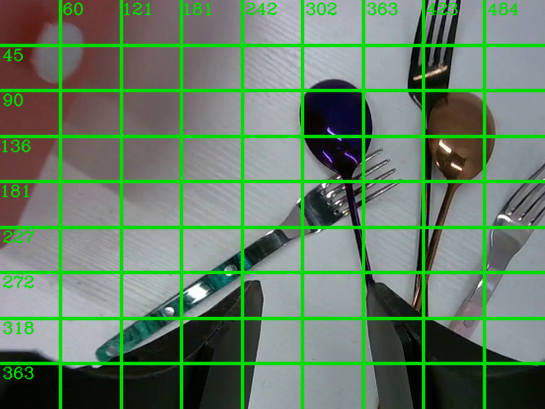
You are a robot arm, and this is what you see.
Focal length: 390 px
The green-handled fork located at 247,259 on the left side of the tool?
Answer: yes
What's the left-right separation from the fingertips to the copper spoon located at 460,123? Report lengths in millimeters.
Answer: right: 84 mm
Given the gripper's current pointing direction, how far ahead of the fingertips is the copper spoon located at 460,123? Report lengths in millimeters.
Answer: about 112 mm
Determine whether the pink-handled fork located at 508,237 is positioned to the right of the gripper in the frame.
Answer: yes
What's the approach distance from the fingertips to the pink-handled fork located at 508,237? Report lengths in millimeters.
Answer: about 72 mm
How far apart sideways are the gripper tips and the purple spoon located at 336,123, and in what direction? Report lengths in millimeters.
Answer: right: 13 mm
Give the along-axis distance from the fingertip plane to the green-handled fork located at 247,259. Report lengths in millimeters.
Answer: about 59 mm
